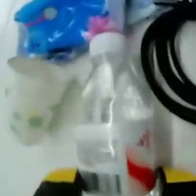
Camera-to-paper cup at pixel (34, 106) range? A rough figure will do.
Answer: 13cm
I'm trying to tell which is farther from the camera, the spot at (55, 153) or the spot at (13, 89).
Answer: The spot at (55, 153)
What's the camera depth reading for the spot at (162, 16)? A rough figure will do.
Answer: 11cm
Which sits in front relative to the camera, the spot at (3, 78) or the spot at (23, 16)?
Answer: The spot at (23, 16)
From where this photo was taken, how far away is the spot at (30, 184)? A rough figure will do.
Answer: 20cm
From this vantage point, how far off is the spot at (117, 41)? A rough figure will do.
Answer: 11cm
What distance is there between the spot at (23, 16) and the spot at (13, 89)? A rough figure will do.
Answer: 10cm
